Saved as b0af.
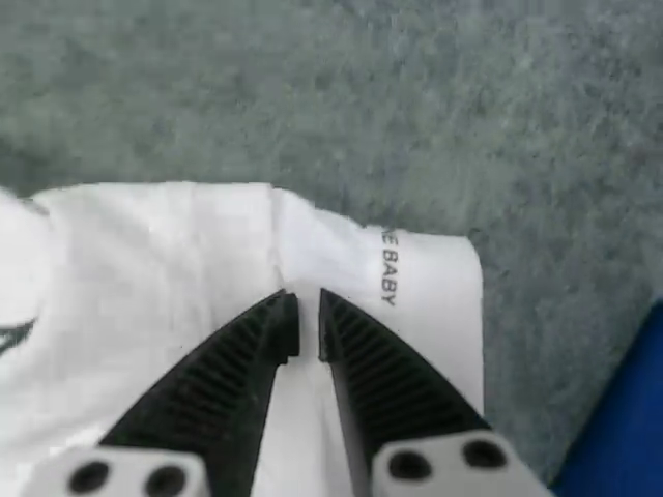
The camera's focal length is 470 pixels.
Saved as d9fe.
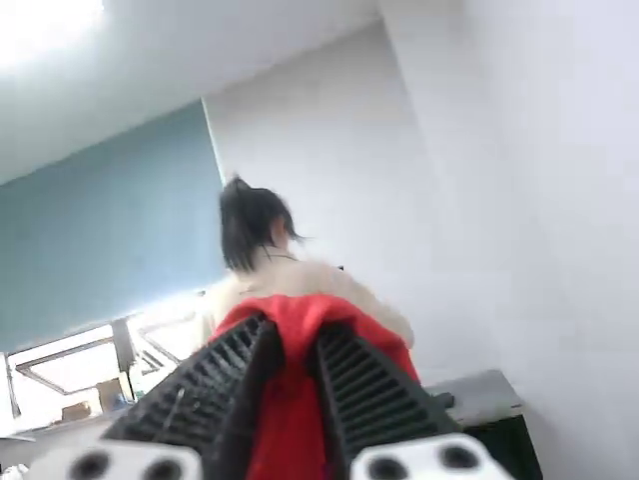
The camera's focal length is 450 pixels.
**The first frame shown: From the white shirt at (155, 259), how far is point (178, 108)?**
4.1 cm or so.

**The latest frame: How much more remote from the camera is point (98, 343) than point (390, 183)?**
About 67.4 cm.

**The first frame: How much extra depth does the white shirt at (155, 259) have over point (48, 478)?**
It's 5.7 cm farther away.

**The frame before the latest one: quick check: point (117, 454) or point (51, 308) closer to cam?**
Pretty sure it's point (117, 454).

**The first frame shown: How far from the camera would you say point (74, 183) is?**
Around 12.7 cm.

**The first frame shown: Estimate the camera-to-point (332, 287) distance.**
Estimated at 13.2 cm.

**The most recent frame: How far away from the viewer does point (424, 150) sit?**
About 152.4 cm from the camera.

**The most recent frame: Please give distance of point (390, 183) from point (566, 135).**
roughly 58.8 cm

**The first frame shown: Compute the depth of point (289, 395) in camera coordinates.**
Its depth is about 13.6 cm.

